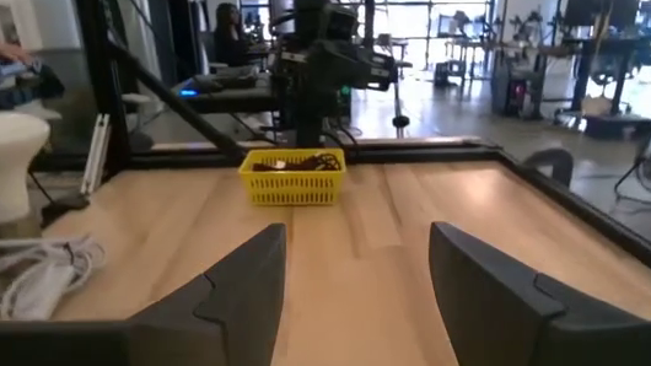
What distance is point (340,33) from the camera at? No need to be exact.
Approximately 59 cm.
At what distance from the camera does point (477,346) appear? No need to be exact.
Approximately 8 cm.
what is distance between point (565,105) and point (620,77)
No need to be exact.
Approximately 62 cm.
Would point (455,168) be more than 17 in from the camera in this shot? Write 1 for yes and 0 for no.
1
